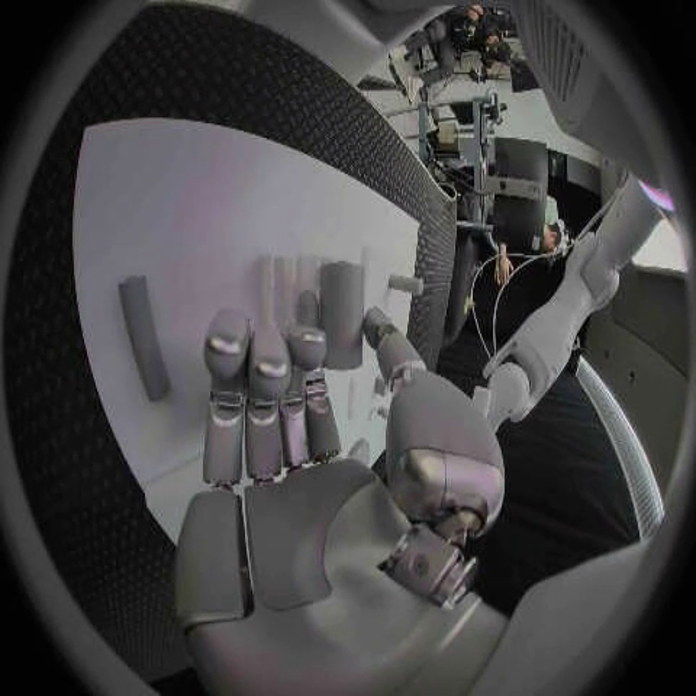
Query: From the camera's point of view, is the upright grey cylinder near (342, 311) or the board near (189, 203) farther away?
Result: upright grey cylinder
Query: What distance is there between the board near (189, 203) and the upright grey cylinder near (342, 311)? In centimeters, please. Leave out the unit.
Result: 11.0
Query: Tell me how far it is between the spot at (338, 271) and the spot at (192, 479). In centimeters, please. Leave out the unit.
Result: 16.1
Query: The spot at (332, 218) is how far from the camera? In centimeters, please. Leave out the unit.
Result: 15.1
Query: If I'm looking through this camera, how far away is the spot at (192, 479)? In centimeters, please. Leave out the unit.
Result: 10.3
